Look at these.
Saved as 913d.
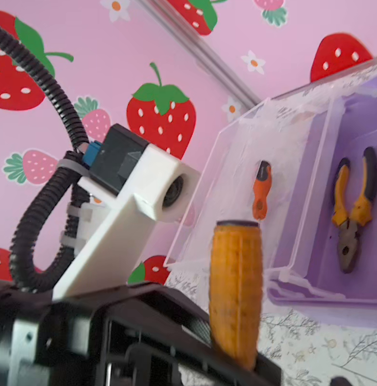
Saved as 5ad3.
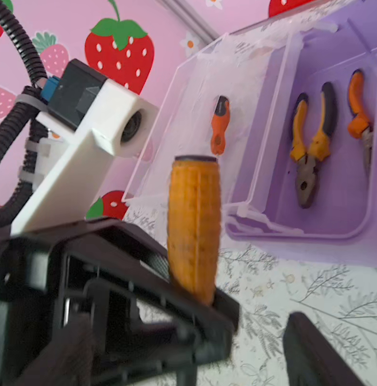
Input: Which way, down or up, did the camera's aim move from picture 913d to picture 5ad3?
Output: down
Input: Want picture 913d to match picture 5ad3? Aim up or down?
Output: down
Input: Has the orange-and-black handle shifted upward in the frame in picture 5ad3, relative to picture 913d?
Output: yes
